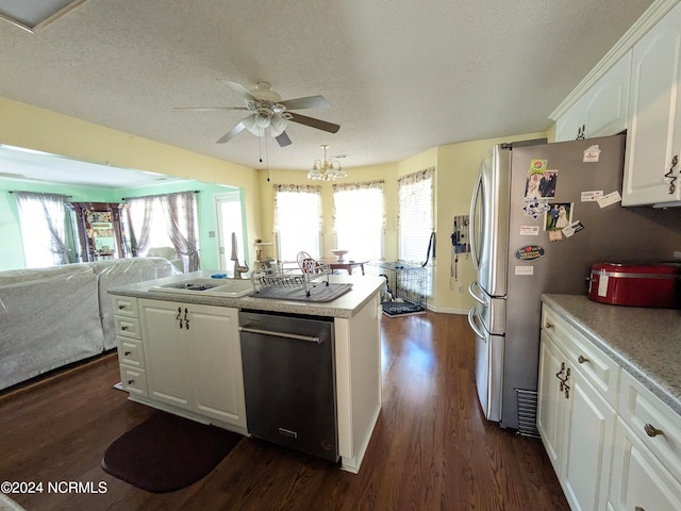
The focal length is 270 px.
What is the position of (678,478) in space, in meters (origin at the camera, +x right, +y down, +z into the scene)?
(0.83, 0.55, 0.65)

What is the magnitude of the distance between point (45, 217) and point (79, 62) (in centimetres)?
589

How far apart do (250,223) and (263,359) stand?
3.84 metres

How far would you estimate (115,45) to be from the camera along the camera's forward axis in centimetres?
166

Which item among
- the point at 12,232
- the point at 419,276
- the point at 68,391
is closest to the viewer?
the point at 68,391

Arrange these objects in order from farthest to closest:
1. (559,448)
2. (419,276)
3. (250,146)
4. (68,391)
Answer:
(419,276)
(250,146)
(68,391)
(559,448)

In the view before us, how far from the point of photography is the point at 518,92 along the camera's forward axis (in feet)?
7.64

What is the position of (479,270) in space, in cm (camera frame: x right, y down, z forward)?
(105, 12, 201)

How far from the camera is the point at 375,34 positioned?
1613 mm

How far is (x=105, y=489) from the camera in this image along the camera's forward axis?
1407 millimetres

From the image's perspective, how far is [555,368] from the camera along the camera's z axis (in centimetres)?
137

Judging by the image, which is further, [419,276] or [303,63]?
[419,276]

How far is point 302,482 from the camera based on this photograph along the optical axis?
55.6 inches

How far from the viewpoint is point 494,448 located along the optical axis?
1595mm

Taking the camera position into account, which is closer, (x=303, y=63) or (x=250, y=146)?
(x=303, y=63)

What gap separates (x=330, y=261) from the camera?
4633 millimetres

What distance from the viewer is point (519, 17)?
150 centimetres

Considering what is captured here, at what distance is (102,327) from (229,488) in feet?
8.31

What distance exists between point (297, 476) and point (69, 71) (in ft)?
10.1

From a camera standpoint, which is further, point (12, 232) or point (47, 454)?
point (12, 232)

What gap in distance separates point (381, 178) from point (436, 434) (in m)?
4.09

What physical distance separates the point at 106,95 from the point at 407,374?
3.55m

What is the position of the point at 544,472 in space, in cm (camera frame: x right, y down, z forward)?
(110, 116, 143)
